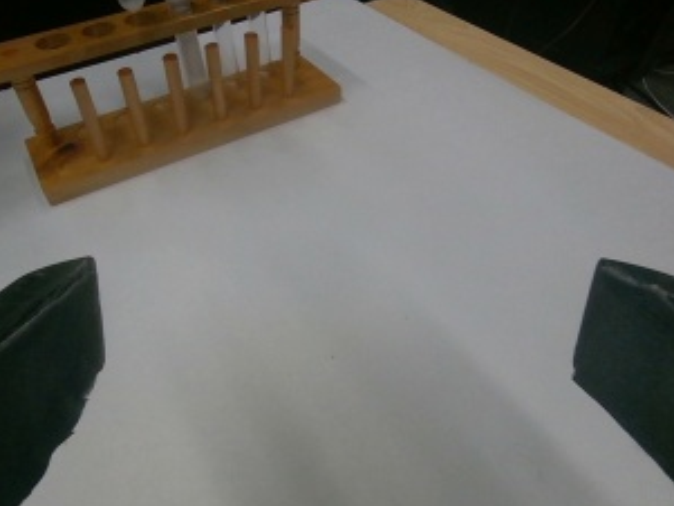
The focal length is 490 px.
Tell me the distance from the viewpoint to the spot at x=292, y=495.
8.1 inches
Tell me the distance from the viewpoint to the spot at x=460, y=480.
8.5 inches
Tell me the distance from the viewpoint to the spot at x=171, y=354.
9.7 inches
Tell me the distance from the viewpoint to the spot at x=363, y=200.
13.0 inches
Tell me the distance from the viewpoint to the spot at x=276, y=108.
14.9 inches
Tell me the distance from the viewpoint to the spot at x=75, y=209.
12.3 inches
